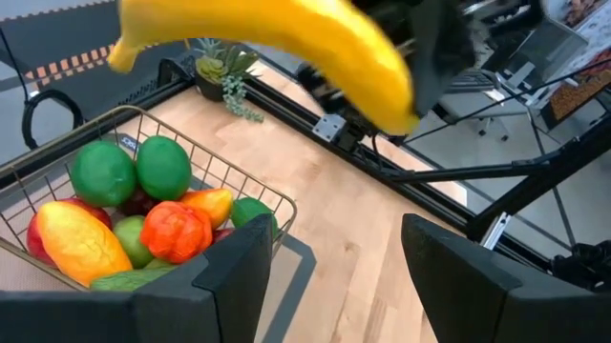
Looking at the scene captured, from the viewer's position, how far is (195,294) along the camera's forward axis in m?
0.06

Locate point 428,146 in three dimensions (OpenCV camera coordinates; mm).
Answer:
(1056, -248, 2708)

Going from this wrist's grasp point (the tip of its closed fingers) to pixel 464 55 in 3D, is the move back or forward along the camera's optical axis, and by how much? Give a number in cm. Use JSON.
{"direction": "forward", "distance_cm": 10.2}

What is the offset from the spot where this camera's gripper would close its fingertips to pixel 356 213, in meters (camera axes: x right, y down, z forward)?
(0.089, 0.061, 0.521)

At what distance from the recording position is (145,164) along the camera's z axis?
375mm

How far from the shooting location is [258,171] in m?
0.60

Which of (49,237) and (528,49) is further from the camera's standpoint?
(528,49)

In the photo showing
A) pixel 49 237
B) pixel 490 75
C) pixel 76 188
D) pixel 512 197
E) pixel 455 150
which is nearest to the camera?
pixel 49 237

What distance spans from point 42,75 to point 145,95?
1.47 metres

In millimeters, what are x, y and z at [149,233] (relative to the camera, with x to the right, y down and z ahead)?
(-172, 64, 332)

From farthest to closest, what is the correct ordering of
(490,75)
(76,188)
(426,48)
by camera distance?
(490,75) → (76,188) → (426,48)

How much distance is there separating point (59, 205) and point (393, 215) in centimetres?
57.1

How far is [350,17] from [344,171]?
1.847 feet

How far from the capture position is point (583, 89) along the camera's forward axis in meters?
3.55

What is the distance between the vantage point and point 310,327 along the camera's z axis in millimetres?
444

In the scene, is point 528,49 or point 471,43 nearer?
point 471,43

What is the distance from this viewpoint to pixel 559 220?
9.048 ft

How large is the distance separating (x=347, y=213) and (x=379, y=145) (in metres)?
0.27

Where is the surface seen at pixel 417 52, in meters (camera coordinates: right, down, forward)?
(0.070, -0.077, 0.195)

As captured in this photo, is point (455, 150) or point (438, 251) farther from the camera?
point (455, 150)

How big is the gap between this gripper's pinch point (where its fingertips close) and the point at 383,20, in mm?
185

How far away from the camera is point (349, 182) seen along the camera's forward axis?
685 mm

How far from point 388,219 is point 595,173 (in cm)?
479.4

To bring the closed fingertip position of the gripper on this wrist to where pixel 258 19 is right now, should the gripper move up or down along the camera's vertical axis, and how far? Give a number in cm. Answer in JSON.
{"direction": "up", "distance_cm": 9.1}

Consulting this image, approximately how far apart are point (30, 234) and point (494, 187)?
3.09m

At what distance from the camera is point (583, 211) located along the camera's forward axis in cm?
305.8

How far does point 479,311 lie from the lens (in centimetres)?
6.4
